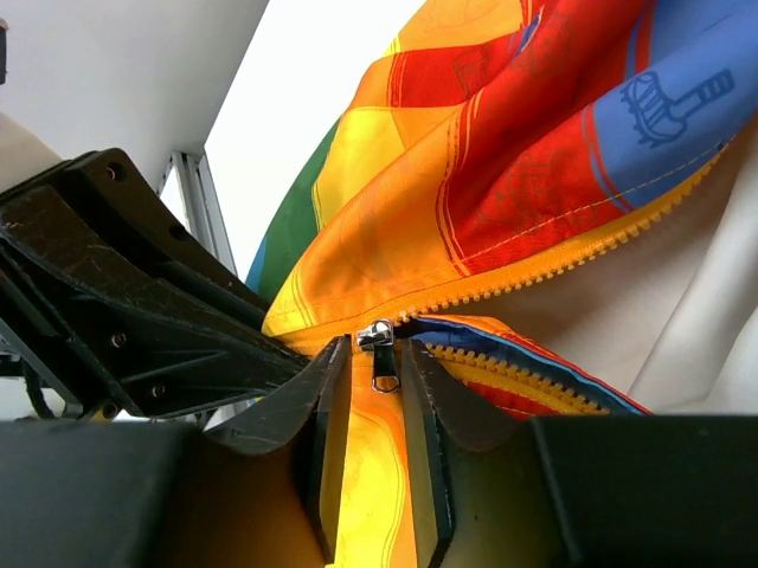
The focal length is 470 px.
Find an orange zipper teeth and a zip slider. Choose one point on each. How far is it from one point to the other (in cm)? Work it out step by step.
Orange zipper teeth: at (516, 375), depth ≈ 13.1 cm
Zip slider: at (377, 337), depth ≈ 14.4 cm
Offset in the image plane ≈ 4.0 cm
Depth offset = 14.4 - 13.1 = 1.3 cm
Distance = √(offset in the image plane² + depth offset²) = √(4.0² + 1.3²) = 4.2 cm
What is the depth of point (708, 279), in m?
0.131
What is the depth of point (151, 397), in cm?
18.5
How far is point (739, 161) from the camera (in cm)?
13.4
